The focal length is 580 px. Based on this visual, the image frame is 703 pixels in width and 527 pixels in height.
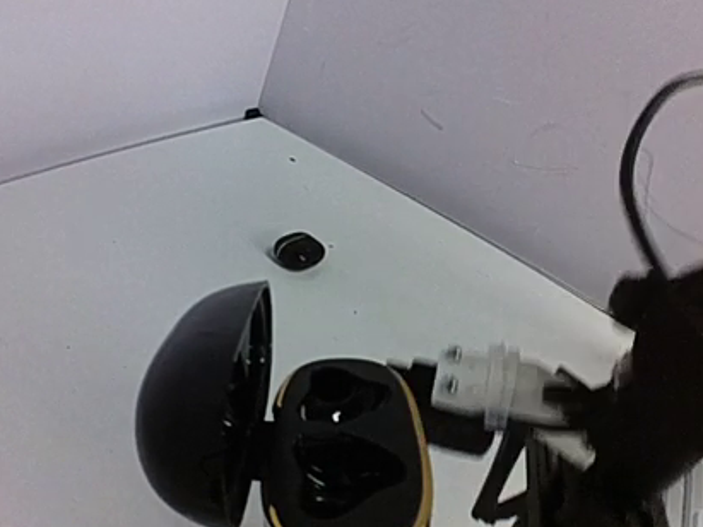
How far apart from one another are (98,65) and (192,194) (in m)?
0.201

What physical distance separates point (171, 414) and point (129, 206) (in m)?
0.587

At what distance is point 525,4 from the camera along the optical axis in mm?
729

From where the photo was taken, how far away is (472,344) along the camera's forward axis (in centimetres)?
60.7

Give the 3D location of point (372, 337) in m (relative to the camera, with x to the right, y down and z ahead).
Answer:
(0.020, 0.073, 0.564)

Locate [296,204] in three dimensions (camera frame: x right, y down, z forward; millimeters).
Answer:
(-70, -76, 742)

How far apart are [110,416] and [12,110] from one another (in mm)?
387

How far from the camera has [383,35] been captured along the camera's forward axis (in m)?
0.845

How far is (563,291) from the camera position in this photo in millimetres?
777

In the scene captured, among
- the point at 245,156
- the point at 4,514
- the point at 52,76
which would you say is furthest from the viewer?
the point at 245,156

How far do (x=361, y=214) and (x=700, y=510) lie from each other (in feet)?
1.794

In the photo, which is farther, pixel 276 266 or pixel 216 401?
pixel 276 266

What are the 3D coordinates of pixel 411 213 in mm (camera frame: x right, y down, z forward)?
(86, -73, 834)

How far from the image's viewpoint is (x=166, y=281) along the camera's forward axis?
0.536m

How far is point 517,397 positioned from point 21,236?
19.33 inches

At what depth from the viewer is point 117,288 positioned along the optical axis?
0.504 meters

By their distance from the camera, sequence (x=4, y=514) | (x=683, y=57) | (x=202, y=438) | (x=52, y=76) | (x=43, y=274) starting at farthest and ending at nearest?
1. (x=683, y=57)
2. (x=52, y=76)
3. (x=43, y=274)
4. (x=4, y=514)
5. (x=202, y=438)

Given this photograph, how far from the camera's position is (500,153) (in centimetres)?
82.8

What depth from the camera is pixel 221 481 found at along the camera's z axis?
0.257 ft

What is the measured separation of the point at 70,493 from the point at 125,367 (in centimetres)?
12.6

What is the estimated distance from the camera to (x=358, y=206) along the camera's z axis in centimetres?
79.2

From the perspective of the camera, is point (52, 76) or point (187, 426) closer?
point (187, 426)

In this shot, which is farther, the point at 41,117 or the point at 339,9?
the point at 339,9
